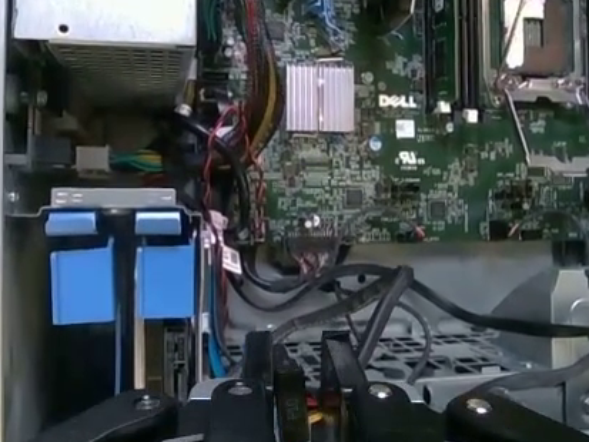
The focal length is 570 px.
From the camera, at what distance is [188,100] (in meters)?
0.331

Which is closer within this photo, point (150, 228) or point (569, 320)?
point (150, 228)

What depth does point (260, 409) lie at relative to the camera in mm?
103

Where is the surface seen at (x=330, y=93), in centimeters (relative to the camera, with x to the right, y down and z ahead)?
(2.2, -7.9, 35.0)

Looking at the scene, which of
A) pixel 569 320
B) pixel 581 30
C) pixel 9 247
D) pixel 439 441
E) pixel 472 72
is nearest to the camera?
pixel 439 441

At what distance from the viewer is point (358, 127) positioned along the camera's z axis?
0.366 m

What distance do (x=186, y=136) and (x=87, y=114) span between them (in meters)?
0.060

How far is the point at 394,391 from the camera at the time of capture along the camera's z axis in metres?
0.115

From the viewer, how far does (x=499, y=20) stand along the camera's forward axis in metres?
0.389

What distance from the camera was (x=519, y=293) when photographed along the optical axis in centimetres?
33.7

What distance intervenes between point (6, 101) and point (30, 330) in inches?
3.95

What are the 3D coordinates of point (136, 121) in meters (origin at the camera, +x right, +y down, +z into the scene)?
(-0.093, -0.058, 0.324)

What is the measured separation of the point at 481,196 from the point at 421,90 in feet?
0.273

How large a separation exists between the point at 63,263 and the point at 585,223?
357 mm

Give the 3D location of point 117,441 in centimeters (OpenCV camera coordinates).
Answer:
(-3.0, 3.7, 9.5)

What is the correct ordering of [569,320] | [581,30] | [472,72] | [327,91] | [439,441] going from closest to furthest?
[439,441] → [569,320] → [327,91] → [472,72] → [581,30]

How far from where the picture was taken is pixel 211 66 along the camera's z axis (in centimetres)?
33.8

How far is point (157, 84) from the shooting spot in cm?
25.7

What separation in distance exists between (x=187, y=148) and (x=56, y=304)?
16.1 cm

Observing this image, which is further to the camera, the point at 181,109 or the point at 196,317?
the point at 181,109

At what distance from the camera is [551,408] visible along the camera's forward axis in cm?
31.3

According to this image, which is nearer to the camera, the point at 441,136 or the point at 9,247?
the point at 9,247

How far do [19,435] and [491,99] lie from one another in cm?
34.0
